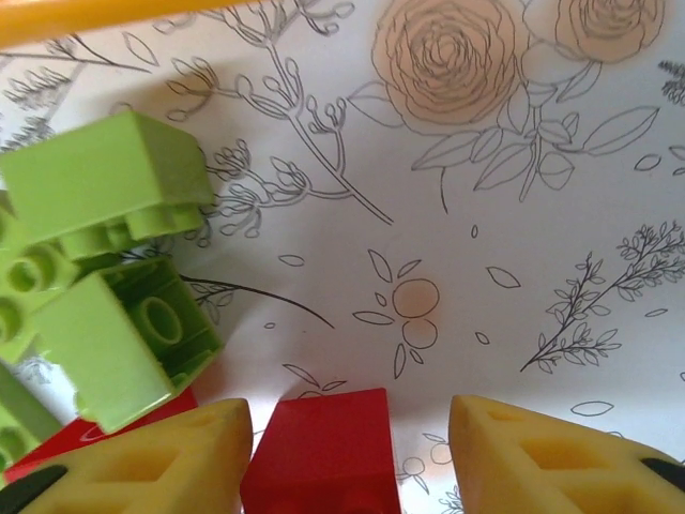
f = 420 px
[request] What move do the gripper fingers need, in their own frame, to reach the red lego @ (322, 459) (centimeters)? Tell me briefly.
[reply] It's 0.6 cm left, 0.4 cm down and 0.8 cm back.
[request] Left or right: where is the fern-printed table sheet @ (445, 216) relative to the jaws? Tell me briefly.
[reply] Pretty sure it's right.
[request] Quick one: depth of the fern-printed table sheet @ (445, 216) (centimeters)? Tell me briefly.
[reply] The camera is 11.2 cm from the fern-printed table sheet @ (445, 216).
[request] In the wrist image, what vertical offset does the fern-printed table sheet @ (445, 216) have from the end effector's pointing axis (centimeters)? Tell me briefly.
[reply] Just 3.4 cm up.
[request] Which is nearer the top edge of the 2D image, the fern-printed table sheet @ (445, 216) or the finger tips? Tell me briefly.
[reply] The fern-printed table sheet @ (445, 216) is closer to the top edge than the finger tips.
